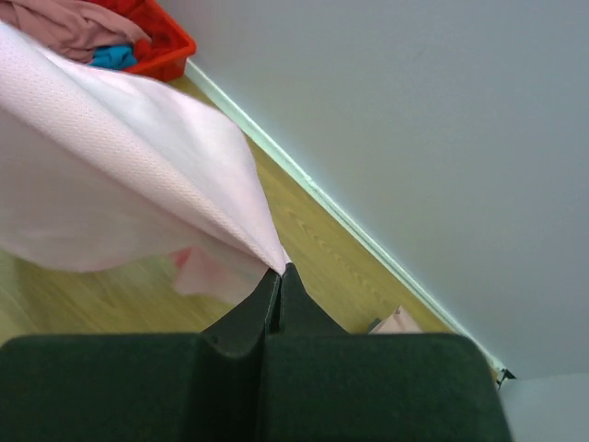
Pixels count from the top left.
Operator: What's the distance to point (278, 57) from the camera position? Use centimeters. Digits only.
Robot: 61.1
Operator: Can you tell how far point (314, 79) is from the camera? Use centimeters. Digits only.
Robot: 59.0
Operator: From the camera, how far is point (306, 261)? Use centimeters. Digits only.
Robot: 64.5
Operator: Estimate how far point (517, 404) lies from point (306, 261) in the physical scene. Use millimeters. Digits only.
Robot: 467
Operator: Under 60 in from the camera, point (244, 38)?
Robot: Yes.
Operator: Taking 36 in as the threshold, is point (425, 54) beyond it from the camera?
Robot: No.
